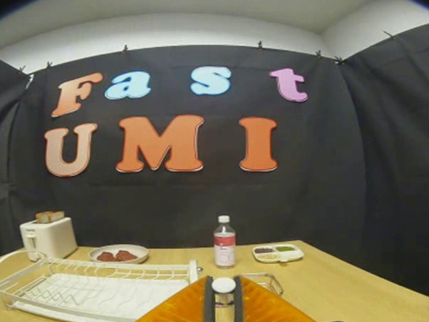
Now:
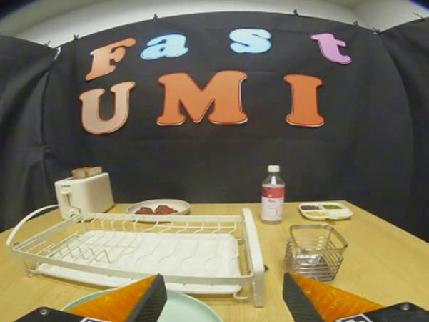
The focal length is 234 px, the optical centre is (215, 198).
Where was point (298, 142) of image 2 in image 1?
[252, 187]
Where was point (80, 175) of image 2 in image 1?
[43, 220]
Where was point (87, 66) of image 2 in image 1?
[54, 101]
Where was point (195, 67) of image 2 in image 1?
[156, 110]
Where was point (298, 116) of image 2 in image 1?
[252, 161]
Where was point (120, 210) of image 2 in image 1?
[82, 255]
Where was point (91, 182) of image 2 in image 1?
[54, 227]
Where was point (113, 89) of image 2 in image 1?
[77, 130]
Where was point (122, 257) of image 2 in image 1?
[87, 300]
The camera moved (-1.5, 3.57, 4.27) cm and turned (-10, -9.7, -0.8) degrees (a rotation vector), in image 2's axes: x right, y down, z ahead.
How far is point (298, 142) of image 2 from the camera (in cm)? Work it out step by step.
Same point in image 1: (252, 187)
Lens distortion: too large to triangulate
Estimated depth ≈ 78.4 cm
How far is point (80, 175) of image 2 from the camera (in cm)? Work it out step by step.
Same point in image 1: (43, 220)
Lens distortion: too large to triangulate
Estimated depth ≈ 66.4 cm
